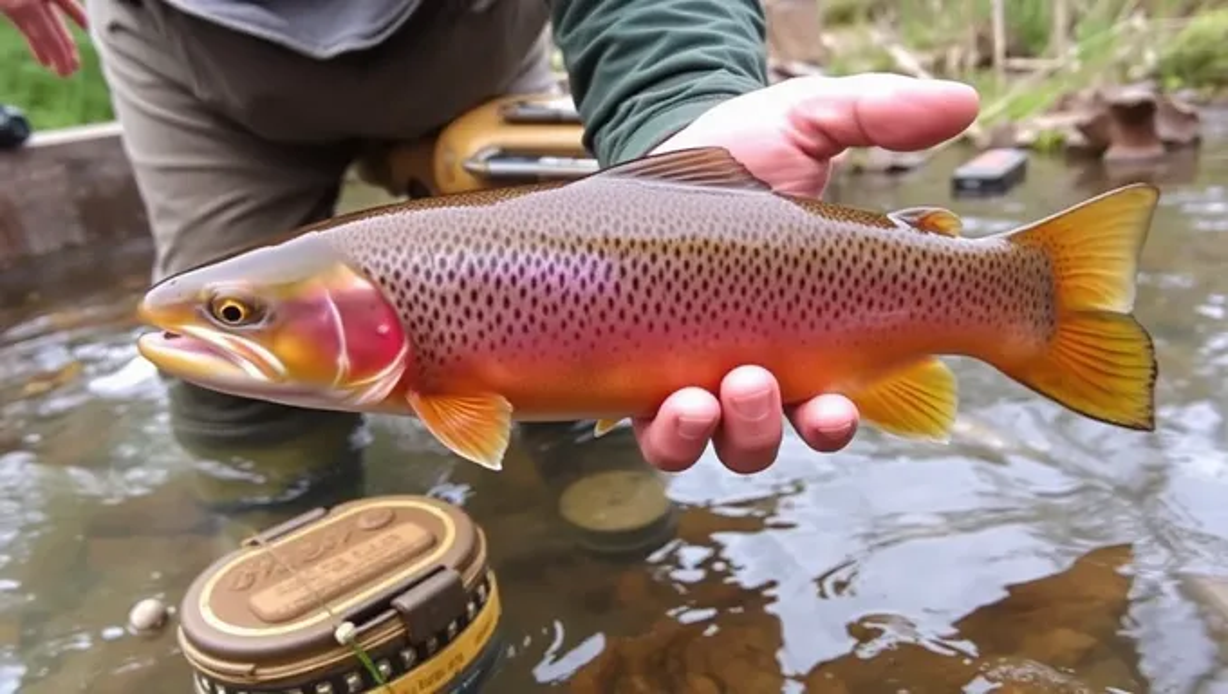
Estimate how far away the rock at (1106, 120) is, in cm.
139.0
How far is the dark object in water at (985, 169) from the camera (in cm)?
128.2
